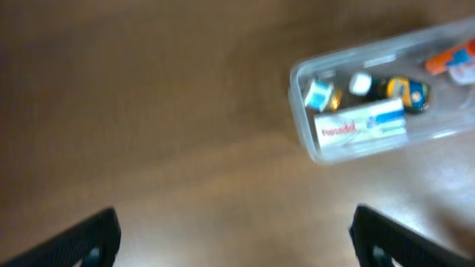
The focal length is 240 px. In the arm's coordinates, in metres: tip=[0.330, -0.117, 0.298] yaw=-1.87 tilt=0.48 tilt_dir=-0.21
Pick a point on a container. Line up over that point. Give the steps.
Container: at (393, 56)
Where the gripper would land: (246, 158)
Error right in the picture ~ 0.244 m
Error up in the picture ~ 0.170 m
Picture right, in the arm's axes = (cos(yaw), sin(yaw)) = (cos(-1.87), sin(-1.87)) = (-0.295, -0.956)
Picture up, in the arm's axes = (-sin(yaw), cos(yaw)) = (0.956, -0.295)
Move = error right * picture right + error up * picture up = 0.244 * (-0.295, -0.956) + 0.170 * (0.956, -0.295) = (0.091, -0.283) m
Target = tip + move = (0.330, -0.117) + (0.091, -0.283) = (0.421, -0.400) m
Distance to move = sqrt(0.091**2 + (-0.283)**2) = 0.297 m
Already lined up (within 0.02 m)? 0.297 >= 0.02, so no
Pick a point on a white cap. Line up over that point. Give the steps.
White cap: at (360, 81)
Where the gripper would land: (246, 158)
Error right in the picture ~ 0.174 m
Error up in the picture ~ 0.121 m
Picture right, in the arm's axes = (cos(yaw), sin(yaw)) = (cos(-1.87), sin(-1.87)) = (-0.295, -0.956)
Picture up, in the arm's axes = (-sin(yaw), cos(yaw)) = (0.956, -0.295)
Move = error right * picture right + error up * picture up = 0.174 * (-0.295, -0.956) + 0.121 * (0.956, -0.295) = (0.064, -0.202) m
Target = tip + move = (0.330, -0.117) + (0.064, -0.202) = (0.394, -0.319) m
Distance to move = sqrt(0.064**2 + (-0.202)**2) = 0.212 m
Already lined up (within 0.02 m)? 0.212 >= 0.02, so no
